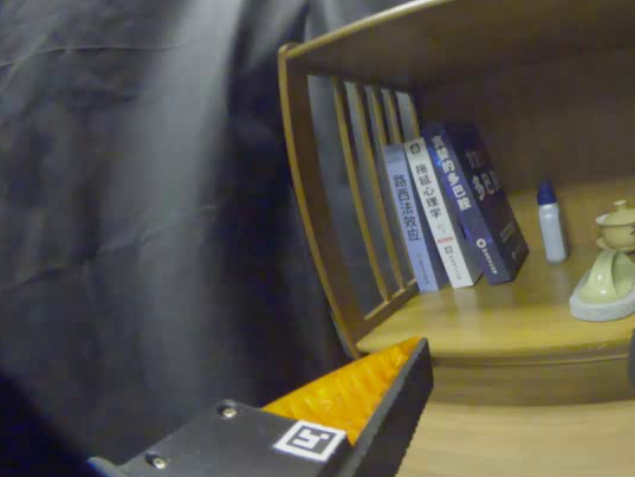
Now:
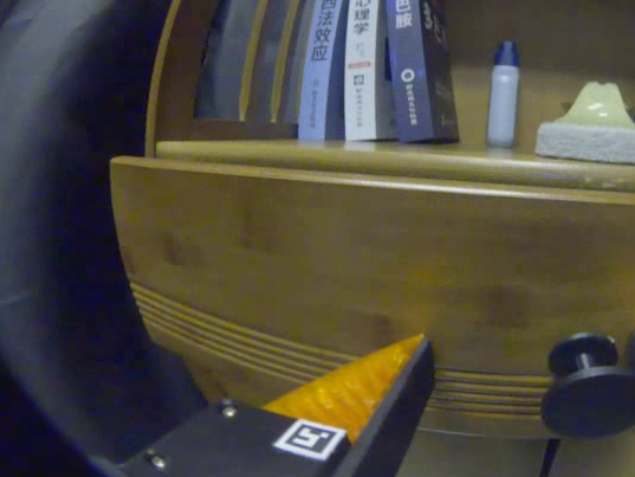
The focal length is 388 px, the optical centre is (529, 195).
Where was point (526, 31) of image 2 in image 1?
[557, 150]
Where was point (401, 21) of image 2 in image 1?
[462, 204]
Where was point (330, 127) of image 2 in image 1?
[440, 282]
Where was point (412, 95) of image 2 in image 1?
[488, 255]
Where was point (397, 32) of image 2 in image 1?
[463, 213]
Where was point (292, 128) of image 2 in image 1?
[414, 286]
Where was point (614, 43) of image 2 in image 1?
[628, 145]
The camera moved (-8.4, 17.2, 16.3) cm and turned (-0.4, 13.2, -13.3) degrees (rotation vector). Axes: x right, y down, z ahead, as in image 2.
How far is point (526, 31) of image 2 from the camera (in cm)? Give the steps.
In image 1: (557, 150)
Lens distortion: too large to triangulate
Depth ≈ 50.1 cm
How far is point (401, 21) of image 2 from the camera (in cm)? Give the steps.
In image 1: (462, 204)
Lens distortion: too large to triangulate
Depth ≈ 33.7 cm
